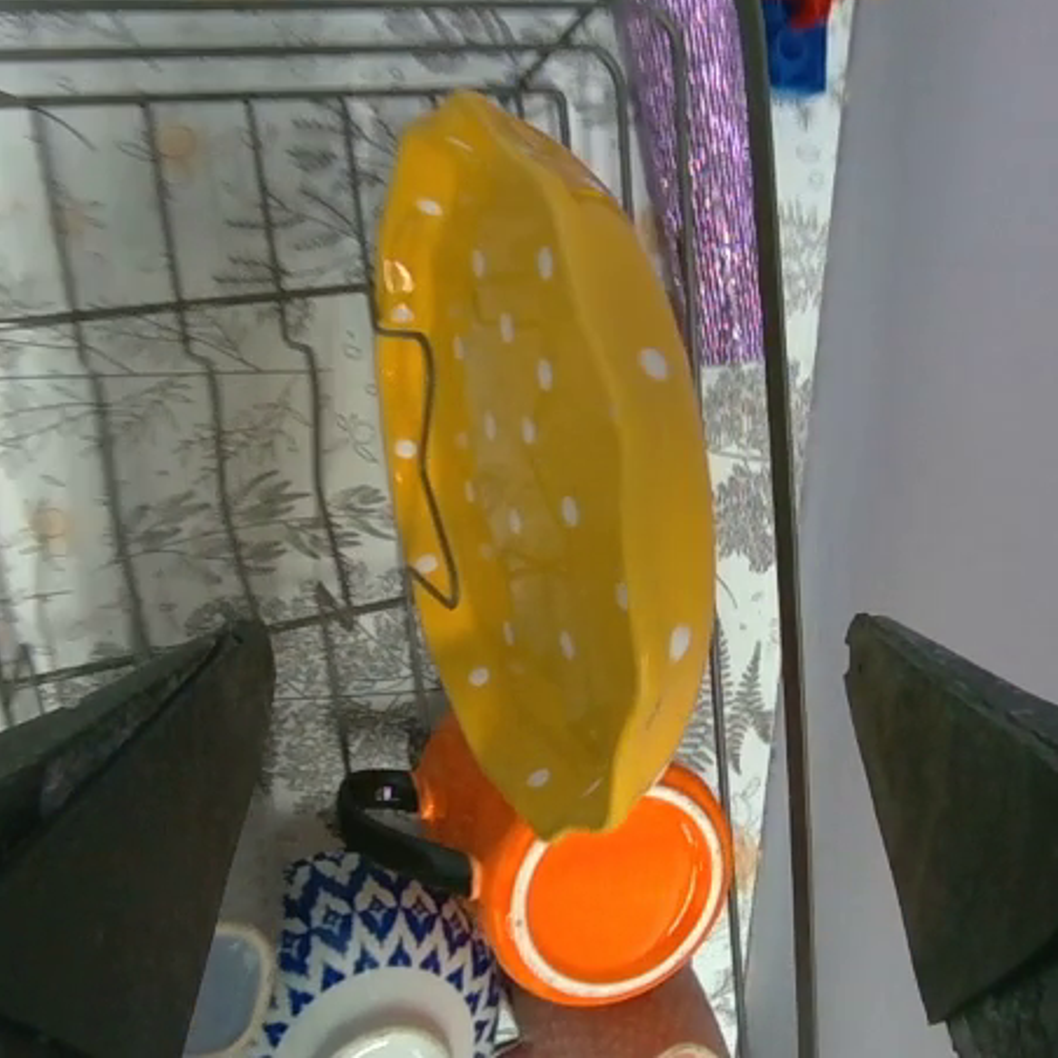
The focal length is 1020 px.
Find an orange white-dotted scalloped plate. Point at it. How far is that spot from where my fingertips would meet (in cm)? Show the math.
Where the fingertips would meet: at (557, 632), depth ≈ 14.9 cm
Orange white-dotted scalloped plate: at (548, 473), depth ≈ 21.6 cm
Ahead = object depth − fingertip depth = 21.6 − 14.9 = 6.7 cm
Right of the fingertips ≈ -0.2 cm
Down from the fingertips ≈ -2.6 cm
Straight-line distance = √(ahead² + right² + down²) = √(6.7² + (-0.2)² + (-2.6)²) = 7.2 cm
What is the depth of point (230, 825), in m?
0.130
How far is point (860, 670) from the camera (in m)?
0.141
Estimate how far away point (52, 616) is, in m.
0.335
